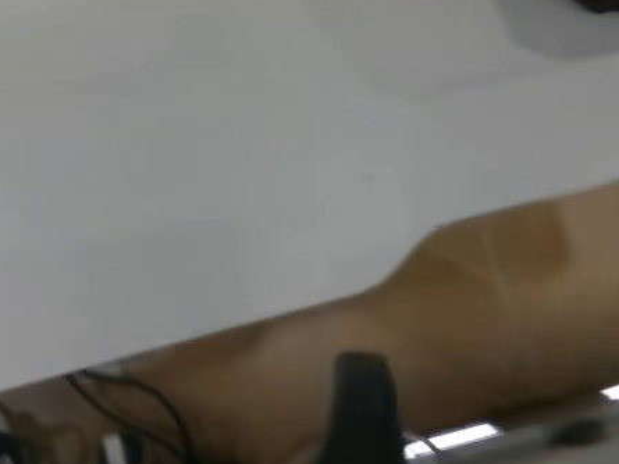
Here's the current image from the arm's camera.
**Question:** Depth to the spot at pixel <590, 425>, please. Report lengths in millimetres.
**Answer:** ~1133 millimetres

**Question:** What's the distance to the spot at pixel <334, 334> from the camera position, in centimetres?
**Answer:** ~139.4 centimetres

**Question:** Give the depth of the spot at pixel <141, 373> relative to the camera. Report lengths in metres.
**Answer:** ~1.350 metres

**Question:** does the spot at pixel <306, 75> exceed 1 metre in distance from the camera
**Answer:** No

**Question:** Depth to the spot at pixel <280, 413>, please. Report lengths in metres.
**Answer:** ~1.370 metres

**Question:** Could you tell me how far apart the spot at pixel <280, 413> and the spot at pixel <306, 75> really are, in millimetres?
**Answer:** ~964 millimetres

